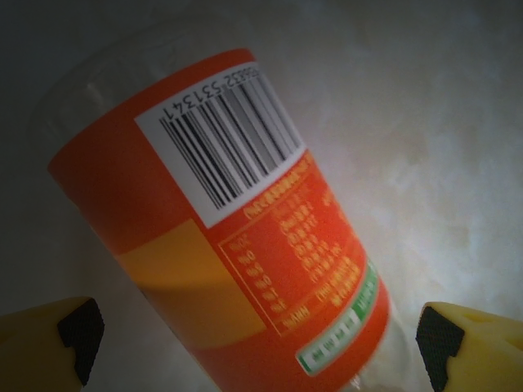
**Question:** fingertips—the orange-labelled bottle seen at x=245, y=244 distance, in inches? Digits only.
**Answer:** 1.5

